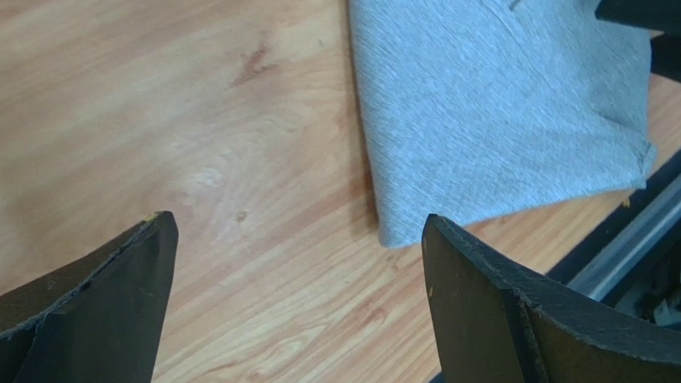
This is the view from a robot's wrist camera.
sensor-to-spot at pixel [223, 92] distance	23.7 cm.
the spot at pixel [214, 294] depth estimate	24.6 cm.
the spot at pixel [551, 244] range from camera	37.1 cm.
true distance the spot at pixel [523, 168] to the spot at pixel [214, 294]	19.6 cm.
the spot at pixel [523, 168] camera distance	33.5 cm.
